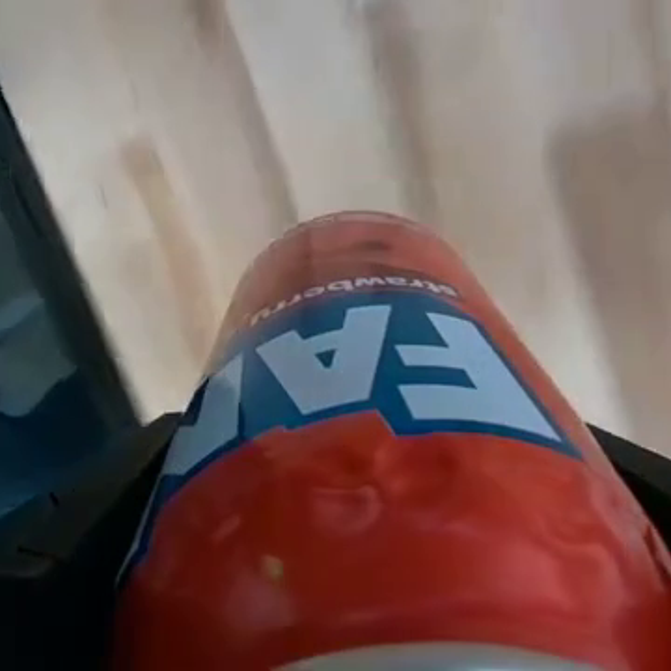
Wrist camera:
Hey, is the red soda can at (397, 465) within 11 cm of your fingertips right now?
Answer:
Yes.
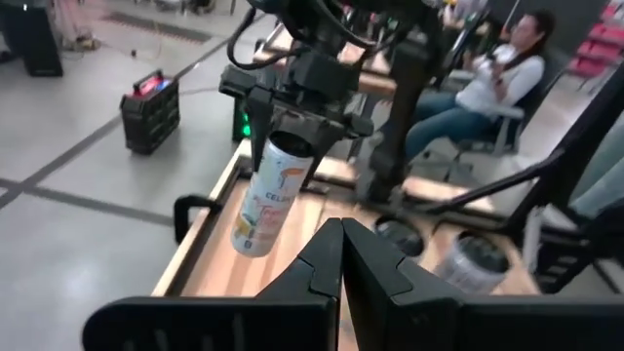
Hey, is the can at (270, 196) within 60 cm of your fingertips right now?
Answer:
Yes.
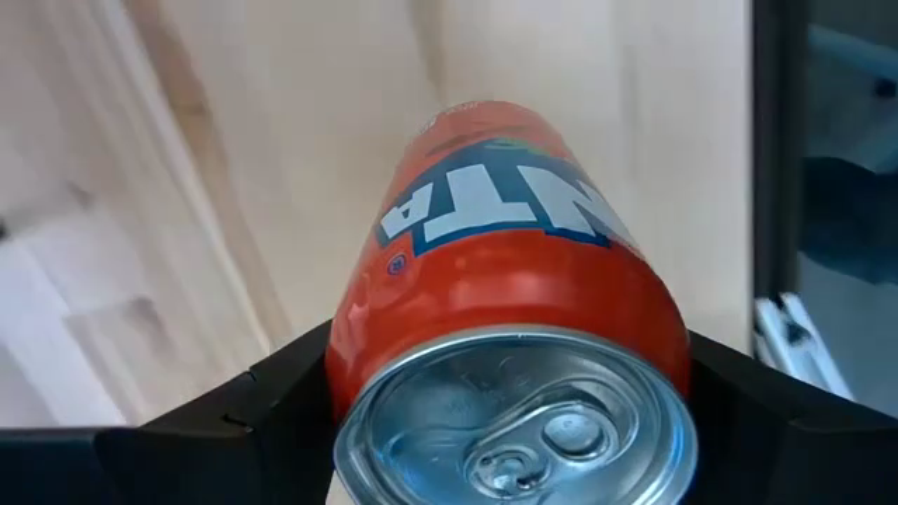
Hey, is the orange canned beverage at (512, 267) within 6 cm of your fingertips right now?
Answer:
Yes.
